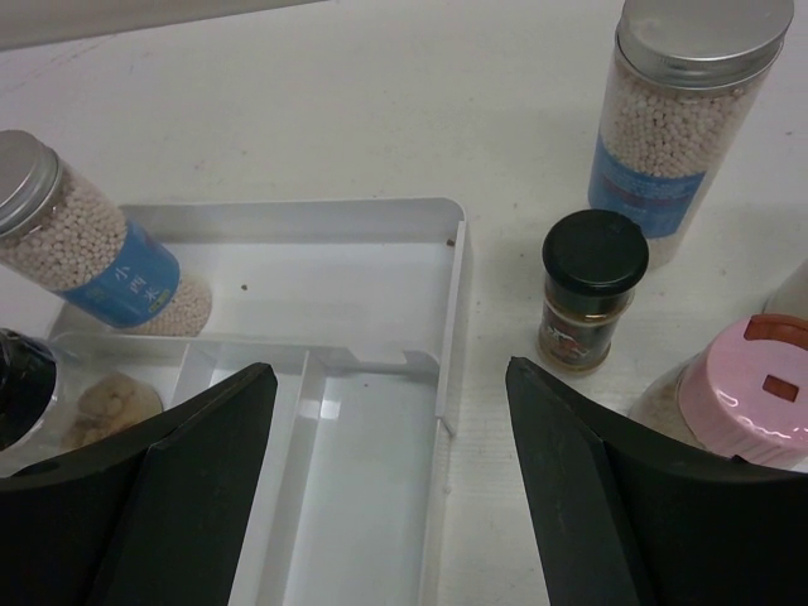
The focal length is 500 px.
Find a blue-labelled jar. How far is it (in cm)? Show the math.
Pixel: (689, 114)
Edges: (609, 73), (734, 140)
Span in pixels = √((734 − 609)² + (140 − 73)²) = 142 px
Physical span ≈ 6.0 cm
Depth = focal length × physical span ÷ span in pixels = 500 × 6.0 ÷ 142 = 21.1 cm
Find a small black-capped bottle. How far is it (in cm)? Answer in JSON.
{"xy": [590, 297], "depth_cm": 19.5}
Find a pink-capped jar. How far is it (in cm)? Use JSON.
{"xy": [758, 393], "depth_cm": 16.0}
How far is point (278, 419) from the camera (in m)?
0.303
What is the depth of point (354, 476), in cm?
27.8
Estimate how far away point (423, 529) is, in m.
0.258
